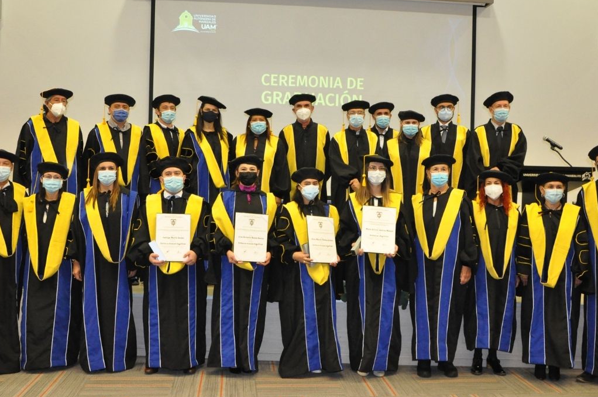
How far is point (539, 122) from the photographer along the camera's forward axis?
773 centimetres

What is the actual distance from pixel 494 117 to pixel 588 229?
4.63 ft

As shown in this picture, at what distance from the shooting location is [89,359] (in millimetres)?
4321

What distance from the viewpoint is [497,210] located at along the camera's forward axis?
460cm

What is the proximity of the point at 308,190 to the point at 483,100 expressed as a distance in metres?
4.19

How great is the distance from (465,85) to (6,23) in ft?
18.9

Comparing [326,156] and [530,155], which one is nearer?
[326,156]

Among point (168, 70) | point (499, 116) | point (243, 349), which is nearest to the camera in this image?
point (243, 349)

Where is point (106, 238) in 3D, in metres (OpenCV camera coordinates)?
(-1.42, 0.29, 4.37)

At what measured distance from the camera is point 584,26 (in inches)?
304

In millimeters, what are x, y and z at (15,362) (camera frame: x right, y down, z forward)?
(-2082, 1201, 4353)

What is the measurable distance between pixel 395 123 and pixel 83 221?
4430 mm

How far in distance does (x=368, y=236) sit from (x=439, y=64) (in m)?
4.08

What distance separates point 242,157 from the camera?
445cm

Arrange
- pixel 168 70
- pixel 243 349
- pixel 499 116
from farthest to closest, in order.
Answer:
pixel 168 70 > pixel 499 116 > pixel 243 349

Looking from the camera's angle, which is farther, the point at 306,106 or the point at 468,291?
the point at 306,106

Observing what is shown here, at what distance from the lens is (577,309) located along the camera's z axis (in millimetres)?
4521

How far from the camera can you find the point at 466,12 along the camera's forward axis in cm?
761

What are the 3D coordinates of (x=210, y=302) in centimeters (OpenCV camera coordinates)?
(-72, 85, 484)

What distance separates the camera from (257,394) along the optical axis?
397 centimetres

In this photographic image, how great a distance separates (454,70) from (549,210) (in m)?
3.57

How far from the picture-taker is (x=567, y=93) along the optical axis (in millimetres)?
7734
